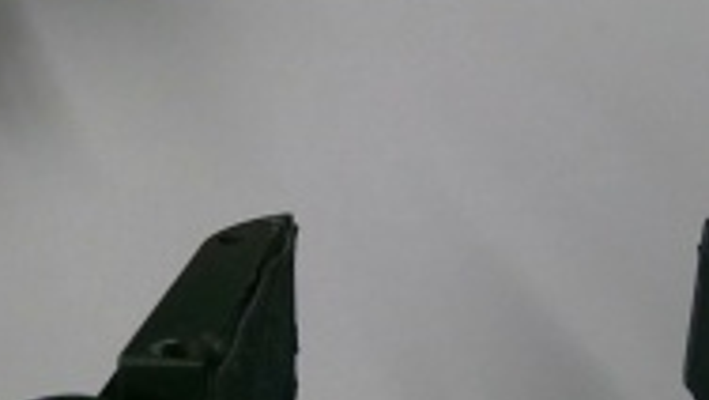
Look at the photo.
From the lens, the spot at x=431, y=28 is about 262 mm away.
Relative to the camera, the spot at x=81, y=296 sits at a depth of 241 mm.
Going straight from the spot at x=431, y=28 to the spot at x=522, y=349 covers 116 mm.
The spot at x=363, y=35 and the spot at x=322, y=379 are 120 mm apart.
Looking through the camera, the spot at x=322, y=379 is about 201 mm away.
The camera sees the spot at x=412, y=24 at a depth of 266 mm.
